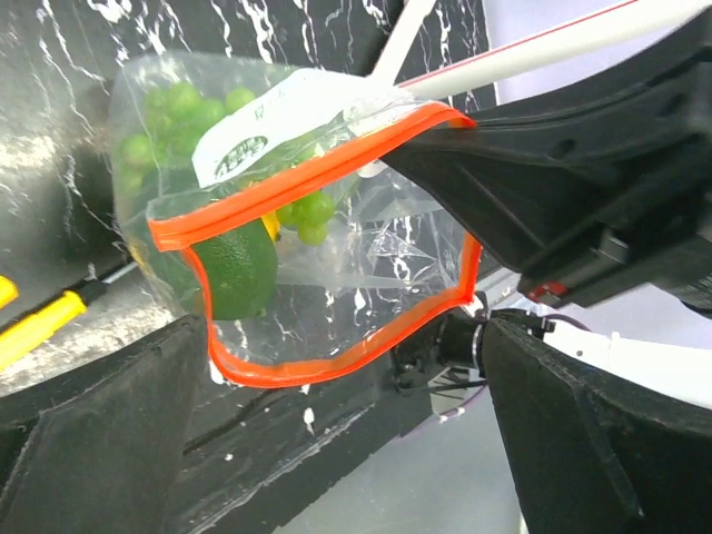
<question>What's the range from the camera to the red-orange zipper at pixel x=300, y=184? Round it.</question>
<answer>Roughly 7 in</answer>
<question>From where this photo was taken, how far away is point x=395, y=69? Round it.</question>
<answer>Roughly 21 in</answer>
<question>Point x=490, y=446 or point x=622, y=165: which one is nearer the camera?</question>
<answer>Point x=622, y=165</answer>
